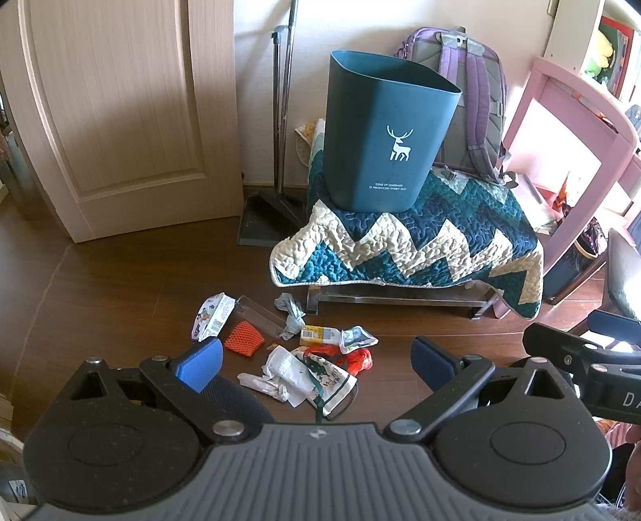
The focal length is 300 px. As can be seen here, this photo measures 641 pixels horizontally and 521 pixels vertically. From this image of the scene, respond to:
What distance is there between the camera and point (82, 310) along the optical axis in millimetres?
814

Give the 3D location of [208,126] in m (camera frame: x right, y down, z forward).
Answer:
(-0.341, -0.415, 0.817)

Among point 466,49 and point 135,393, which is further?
point 466,49

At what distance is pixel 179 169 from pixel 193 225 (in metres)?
0.256

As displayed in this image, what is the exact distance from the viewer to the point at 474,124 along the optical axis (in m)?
0.700

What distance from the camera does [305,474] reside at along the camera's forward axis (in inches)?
1.77

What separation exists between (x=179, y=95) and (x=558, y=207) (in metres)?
1.492

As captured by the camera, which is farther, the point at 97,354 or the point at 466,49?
the point at 97,354

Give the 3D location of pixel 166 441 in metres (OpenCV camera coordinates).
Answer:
(-0.032, 0.038, 0.049)

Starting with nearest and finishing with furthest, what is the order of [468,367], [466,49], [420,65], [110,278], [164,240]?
1. [468,367]
2. [420,65]
3. [466,49]
4. [110,278]
5. [164,240]

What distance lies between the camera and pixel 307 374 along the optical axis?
74.6cm

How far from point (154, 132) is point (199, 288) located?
1.734 ft

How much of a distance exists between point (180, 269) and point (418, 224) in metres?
0.781

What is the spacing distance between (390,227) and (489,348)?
0.616 metres

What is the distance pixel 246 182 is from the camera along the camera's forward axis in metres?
1.144

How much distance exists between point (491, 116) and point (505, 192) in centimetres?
23.3

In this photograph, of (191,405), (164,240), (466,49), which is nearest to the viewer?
(191,405)

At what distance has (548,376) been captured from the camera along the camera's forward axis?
0.072 m

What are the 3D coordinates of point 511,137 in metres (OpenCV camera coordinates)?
(0.688, -0.449, 0.864)

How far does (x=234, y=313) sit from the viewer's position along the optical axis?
87.7 centimetres

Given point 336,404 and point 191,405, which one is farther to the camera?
point 336,404

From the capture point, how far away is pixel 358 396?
29.74 inches

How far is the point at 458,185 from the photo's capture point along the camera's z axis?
2.465 feet
